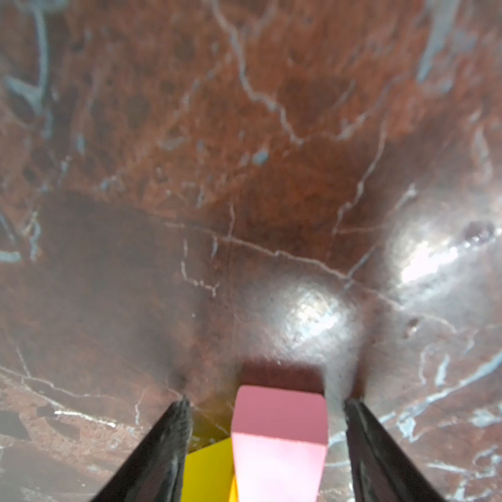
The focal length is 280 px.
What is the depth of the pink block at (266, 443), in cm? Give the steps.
Physical size ~ 2.8 cm
Edges: (232, 443), (326, 443)
Size in pixels = 326 - 232 = 94 px
Distance = focal length * physical size / size in pixels = 280 * 2.8 / 94 = 8.3 cm
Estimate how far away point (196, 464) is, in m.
0.110
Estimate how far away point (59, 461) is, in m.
0.159
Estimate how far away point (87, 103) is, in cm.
5.7
